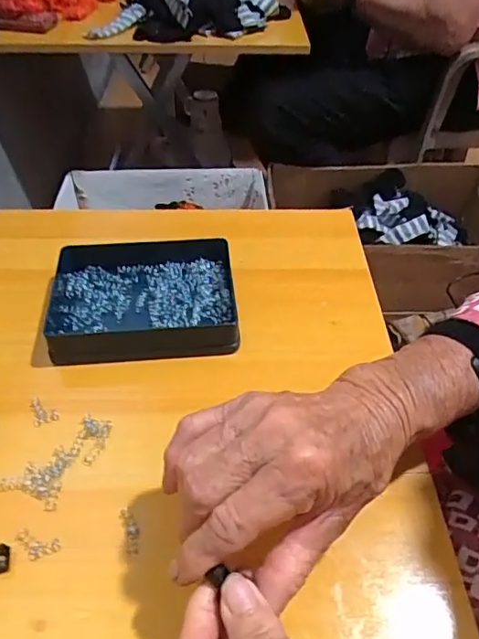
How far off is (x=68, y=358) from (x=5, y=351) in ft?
0.18

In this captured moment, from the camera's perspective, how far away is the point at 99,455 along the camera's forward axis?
34.5cm

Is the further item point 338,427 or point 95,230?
point 95,230

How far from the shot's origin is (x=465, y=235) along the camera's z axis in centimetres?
109.1

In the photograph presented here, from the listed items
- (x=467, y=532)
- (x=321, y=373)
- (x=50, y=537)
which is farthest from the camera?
(x=321, y=373)

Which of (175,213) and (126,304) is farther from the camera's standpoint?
(175,213)

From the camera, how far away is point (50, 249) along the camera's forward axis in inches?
19.51

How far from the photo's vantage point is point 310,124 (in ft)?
3.36

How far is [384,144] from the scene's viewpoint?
1.14 metres

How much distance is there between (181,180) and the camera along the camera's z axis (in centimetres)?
104.2

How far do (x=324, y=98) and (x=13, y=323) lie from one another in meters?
0.80

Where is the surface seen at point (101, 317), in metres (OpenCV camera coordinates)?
(-0.114, -0.002, 0.425)

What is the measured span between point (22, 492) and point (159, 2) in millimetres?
848

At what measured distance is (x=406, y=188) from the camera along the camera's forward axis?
108.4 centimetres

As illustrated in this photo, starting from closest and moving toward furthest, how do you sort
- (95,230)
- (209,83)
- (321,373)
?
(321,373) < (95,230) < (209,83)

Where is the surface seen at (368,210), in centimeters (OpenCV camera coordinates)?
(25.6, -21.6, 102.3)

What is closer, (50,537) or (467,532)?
(50,537)

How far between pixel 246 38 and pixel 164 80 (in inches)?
14.44

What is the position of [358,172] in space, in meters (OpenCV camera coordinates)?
(0.245, -0.303, 1.060)

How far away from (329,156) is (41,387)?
90.9 cm

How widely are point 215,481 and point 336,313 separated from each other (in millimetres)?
235

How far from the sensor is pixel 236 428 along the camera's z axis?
0.842 feet

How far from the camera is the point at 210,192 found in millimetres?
1068
